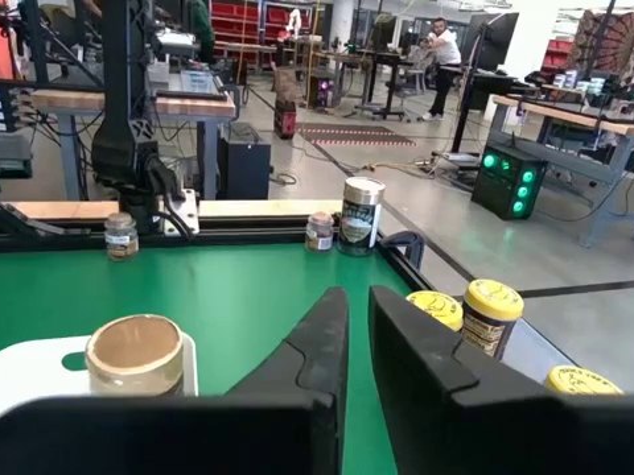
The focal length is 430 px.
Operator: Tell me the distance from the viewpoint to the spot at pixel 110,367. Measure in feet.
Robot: roughly 0.8 feet
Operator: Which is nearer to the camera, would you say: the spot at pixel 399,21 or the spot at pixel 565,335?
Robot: the spot at pixel 565,335
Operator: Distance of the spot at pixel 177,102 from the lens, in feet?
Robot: roughly 5.8 feet
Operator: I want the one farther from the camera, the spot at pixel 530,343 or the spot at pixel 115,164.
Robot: the spot at pixel 115,164
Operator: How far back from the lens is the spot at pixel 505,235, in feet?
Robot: roughly 10.0 feet
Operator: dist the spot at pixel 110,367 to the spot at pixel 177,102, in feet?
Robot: roughly 5.6 feet
